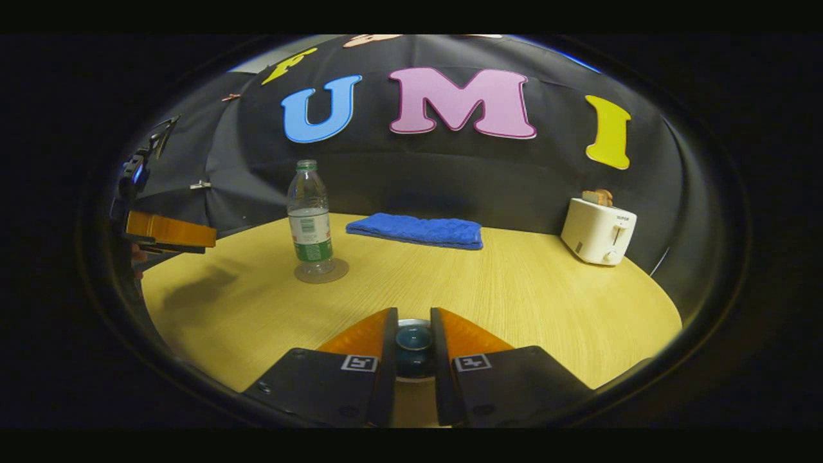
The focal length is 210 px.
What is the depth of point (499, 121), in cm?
43.3
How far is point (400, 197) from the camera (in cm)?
66.6
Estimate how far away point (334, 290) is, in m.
0.307
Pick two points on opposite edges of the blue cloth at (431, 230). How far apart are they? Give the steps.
True span ≈ 37.5 cm
Endpoints: (350, 222), (480, 235)
Apparent span = sqrt((480 - 350)^2 + (235 - 222)^2) = 131 px
